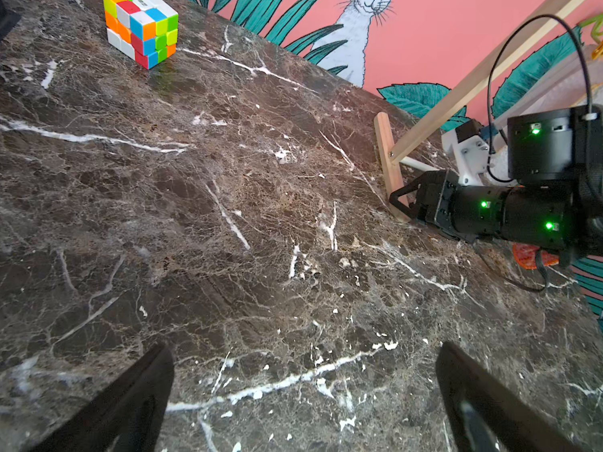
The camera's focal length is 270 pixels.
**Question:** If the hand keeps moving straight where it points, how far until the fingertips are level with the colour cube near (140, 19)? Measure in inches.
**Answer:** 11.6 in

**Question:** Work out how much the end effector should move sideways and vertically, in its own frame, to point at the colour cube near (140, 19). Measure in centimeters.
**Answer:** 17.9 cm left, 12.4 cm up

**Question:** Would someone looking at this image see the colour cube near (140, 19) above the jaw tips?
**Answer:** yes

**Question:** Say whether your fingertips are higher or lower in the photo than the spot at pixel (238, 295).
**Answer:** lower

